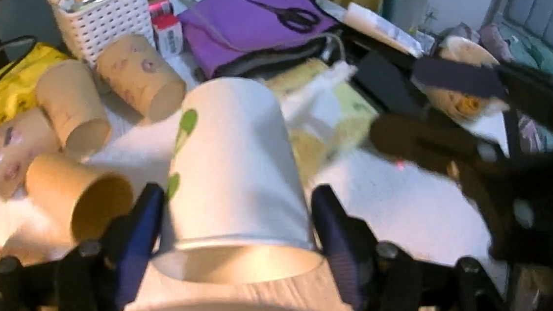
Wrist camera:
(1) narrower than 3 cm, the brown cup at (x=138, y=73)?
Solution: Nope
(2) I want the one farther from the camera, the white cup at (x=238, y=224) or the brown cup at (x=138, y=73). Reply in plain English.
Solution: Between the brown cup at (x=138, y=73) and the white cup at (x=238, y=224), the one that lies farther from the camera is the brown cup.
